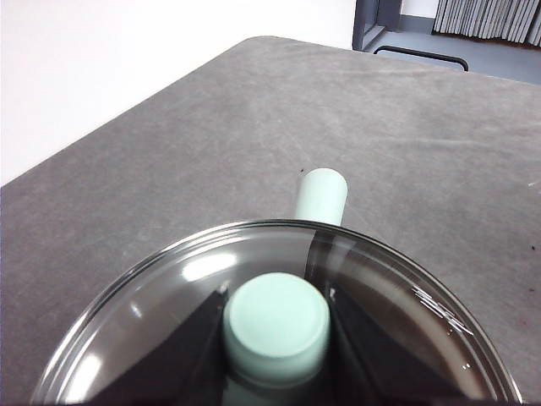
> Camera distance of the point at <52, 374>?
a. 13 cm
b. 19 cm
a
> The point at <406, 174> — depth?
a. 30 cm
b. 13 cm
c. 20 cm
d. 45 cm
d
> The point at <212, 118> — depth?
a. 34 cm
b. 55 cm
b
